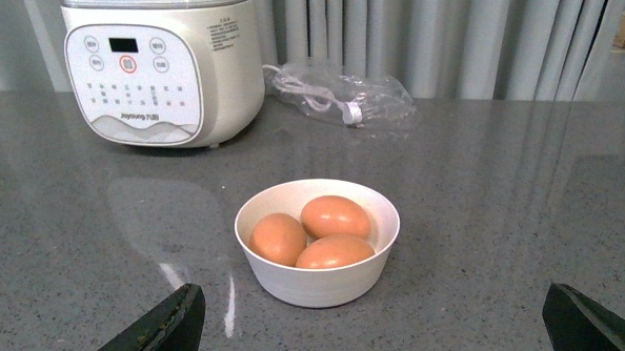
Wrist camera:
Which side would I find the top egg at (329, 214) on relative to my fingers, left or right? Left
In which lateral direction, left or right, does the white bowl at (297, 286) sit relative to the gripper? Left
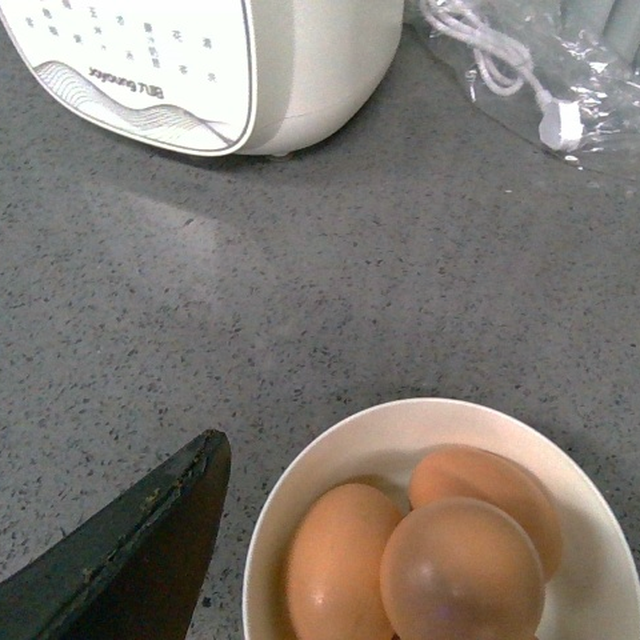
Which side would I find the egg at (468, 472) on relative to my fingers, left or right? Right
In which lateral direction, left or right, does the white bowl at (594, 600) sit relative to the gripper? Right
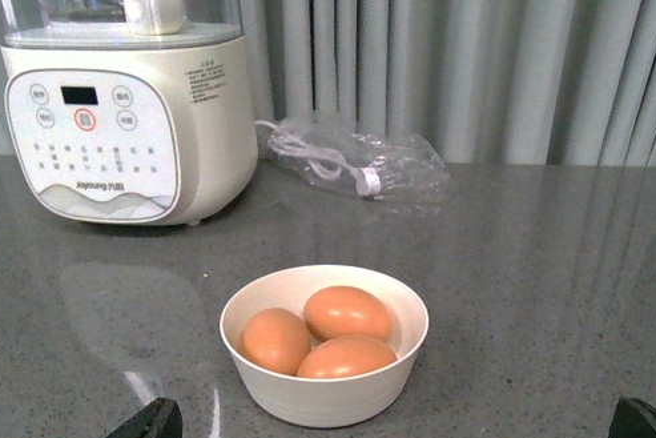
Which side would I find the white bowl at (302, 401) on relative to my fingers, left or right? Left
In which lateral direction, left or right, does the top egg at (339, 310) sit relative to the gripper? Left
